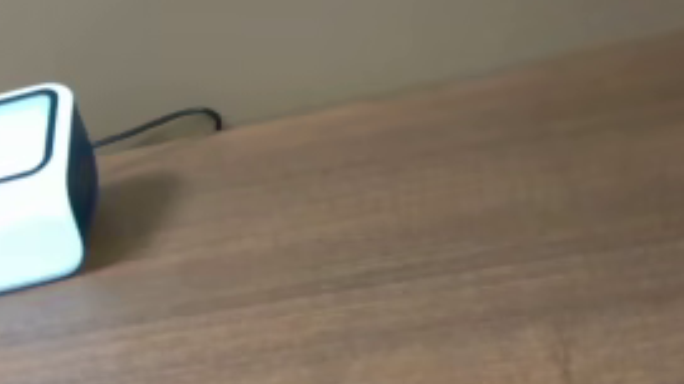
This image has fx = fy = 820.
* **the point at (257, 302) distance to camera:** 44.0 centimetres
* **the point at (604, 202) depth from viewpoint:** 44.7 centimetres
* **depth excess of the point at (89, 174) over the point at (559, 345):** 17.8 centimetres
* **the point at (172, 124) range from camera:** 63.7 centimetres
* **deeper object, the point at (132, 234) vs the point at (682, 247):** The point at (132, 234)
